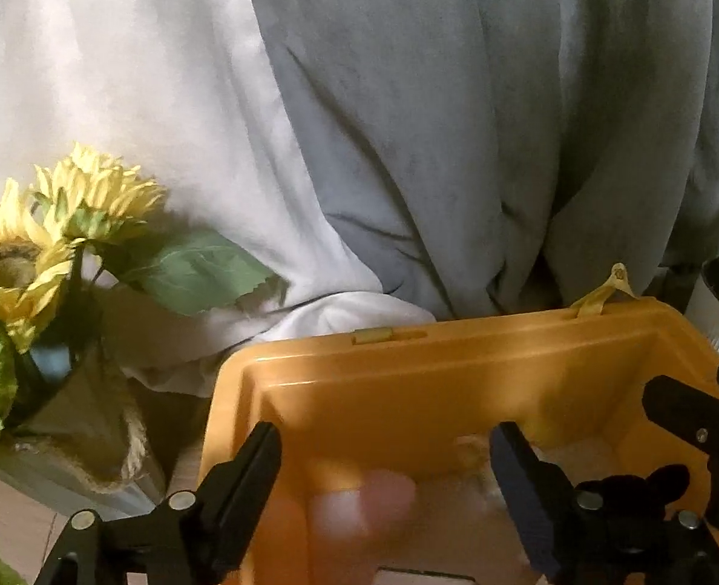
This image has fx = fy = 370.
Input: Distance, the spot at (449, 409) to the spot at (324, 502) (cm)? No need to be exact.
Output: 12
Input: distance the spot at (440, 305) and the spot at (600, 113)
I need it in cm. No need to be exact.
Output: 22
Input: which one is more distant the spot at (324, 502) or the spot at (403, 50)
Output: spot at (324, 502)
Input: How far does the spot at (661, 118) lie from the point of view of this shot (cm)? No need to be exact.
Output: 16
